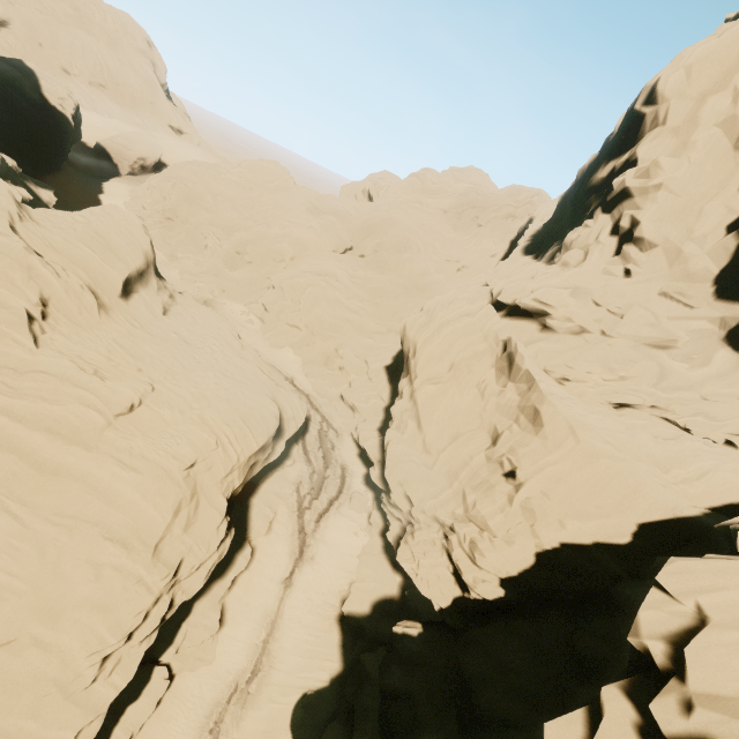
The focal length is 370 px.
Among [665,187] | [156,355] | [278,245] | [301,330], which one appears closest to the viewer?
[665,187]

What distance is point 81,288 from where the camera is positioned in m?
20.2

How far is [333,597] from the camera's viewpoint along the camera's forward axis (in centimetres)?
2480

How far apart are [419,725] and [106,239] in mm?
30780

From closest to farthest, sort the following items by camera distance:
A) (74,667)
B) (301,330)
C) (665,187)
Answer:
(74,667) < (665,187) < (301,330)

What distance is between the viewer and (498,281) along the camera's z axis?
26016mm

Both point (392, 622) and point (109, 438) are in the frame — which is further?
point (392, 622)

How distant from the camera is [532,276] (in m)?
23.1

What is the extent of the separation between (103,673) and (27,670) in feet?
8.82

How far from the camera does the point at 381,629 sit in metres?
22.9

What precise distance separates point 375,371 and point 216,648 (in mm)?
23760

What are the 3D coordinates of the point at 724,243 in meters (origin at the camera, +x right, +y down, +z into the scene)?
(16.82, -5.99, 17.50)

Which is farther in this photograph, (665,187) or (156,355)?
(156,355)

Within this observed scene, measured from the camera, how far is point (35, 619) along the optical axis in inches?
506

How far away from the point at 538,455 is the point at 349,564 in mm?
16799

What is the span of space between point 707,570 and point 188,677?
24.1 meters

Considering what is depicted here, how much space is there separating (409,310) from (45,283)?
3032 centimetres

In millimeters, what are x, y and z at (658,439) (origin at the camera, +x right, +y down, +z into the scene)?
(13760, 3323, 17578)

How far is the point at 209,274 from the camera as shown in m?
46.8

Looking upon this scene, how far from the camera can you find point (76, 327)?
63.7 feet

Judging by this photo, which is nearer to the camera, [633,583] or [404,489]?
[633,583]

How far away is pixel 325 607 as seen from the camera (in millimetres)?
24250

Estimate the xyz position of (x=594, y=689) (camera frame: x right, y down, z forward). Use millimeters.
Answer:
(7156, 10210, 11773)
